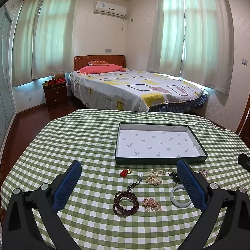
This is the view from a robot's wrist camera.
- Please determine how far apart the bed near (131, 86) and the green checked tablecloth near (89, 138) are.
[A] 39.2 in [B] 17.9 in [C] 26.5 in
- C
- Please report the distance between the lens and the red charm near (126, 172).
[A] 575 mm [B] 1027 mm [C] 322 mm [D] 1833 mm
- C
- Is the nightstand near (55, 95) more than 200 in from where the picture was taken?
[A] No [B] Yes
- A
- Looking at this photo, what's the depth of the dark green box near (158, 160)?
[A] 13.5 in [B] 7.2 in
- A
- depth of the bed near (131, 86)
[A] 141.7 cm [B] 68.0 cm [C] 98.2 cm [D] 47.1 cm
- C
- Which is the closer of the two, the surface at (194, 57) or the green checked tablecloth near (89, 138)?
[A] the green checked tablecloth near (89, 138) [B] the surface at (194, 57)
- A
